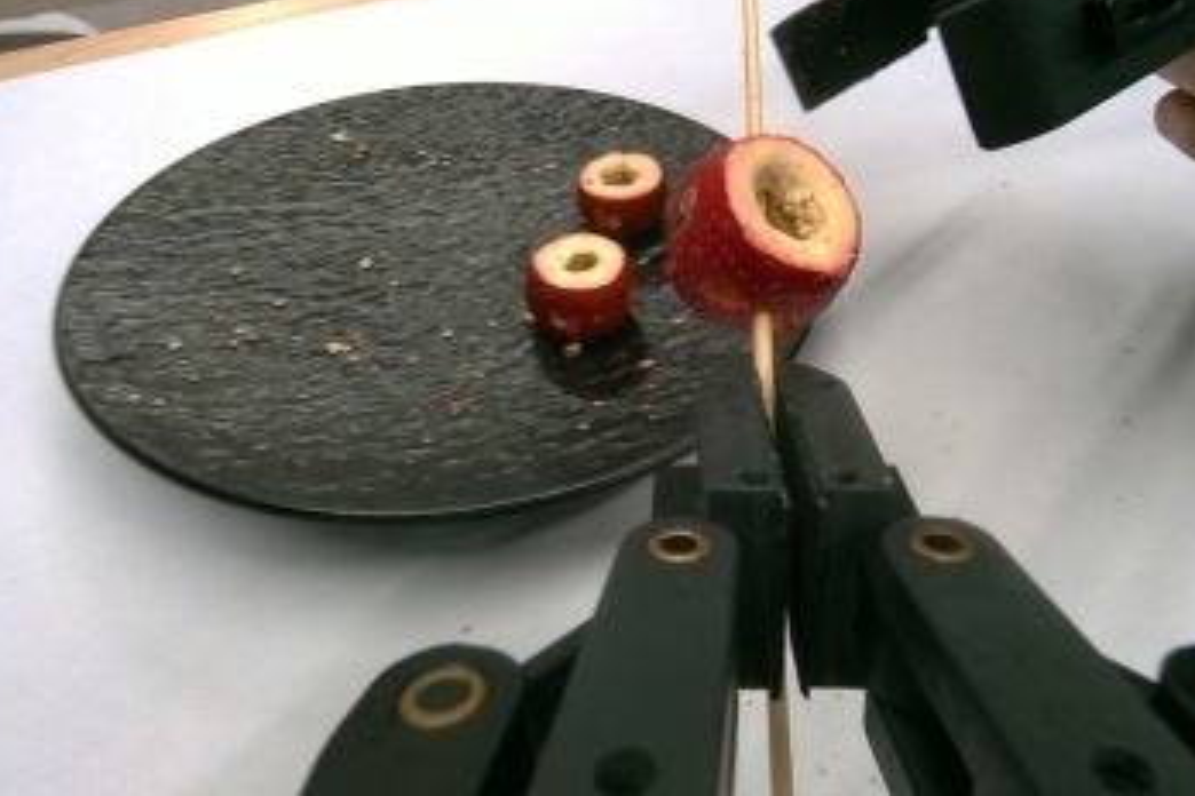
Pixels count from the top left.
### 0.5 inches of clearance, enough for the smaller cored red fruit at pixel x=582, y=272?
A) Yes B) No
B

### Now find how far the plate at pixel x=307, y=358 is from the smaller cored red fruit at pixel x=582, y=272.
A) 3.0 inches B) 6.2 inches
A

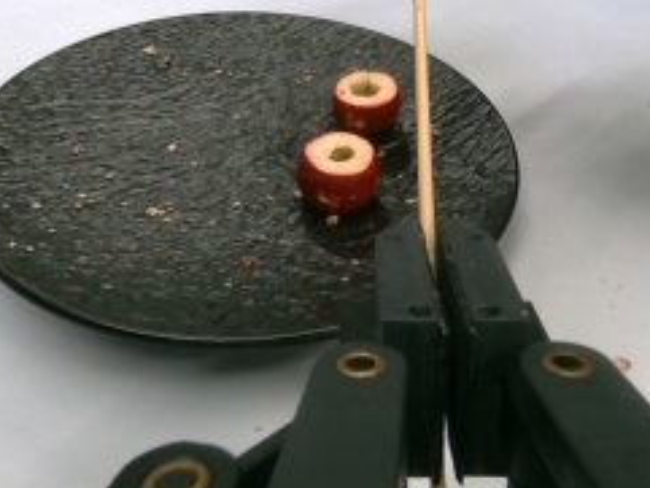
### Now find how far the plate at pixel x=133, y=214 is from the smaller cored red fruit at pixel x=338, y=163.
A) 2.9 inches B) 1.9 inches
A

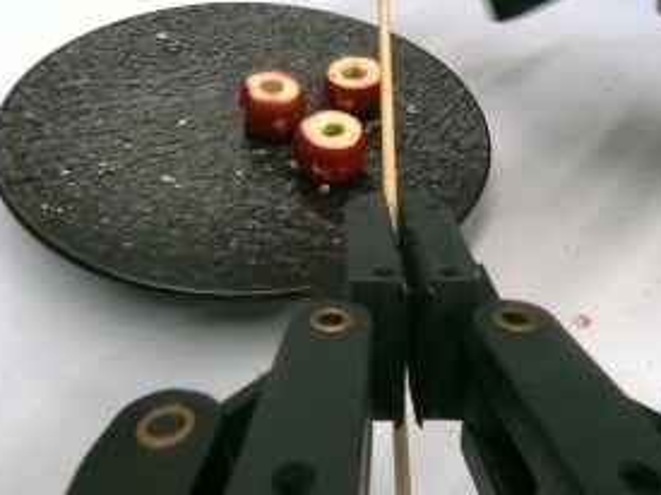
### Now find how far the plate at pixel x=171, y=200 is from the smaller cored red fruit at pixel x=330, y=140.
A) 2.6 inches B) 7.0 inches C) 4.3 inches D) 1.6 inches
A

